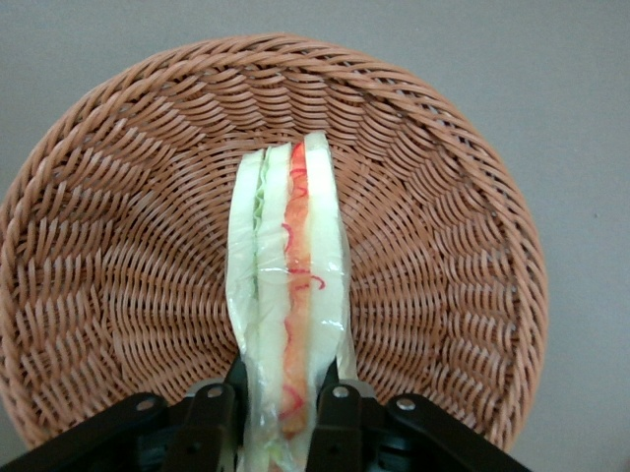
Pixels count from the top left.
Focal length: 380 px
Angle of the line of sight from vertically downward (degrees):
6
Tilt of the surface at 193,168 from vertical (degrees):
88
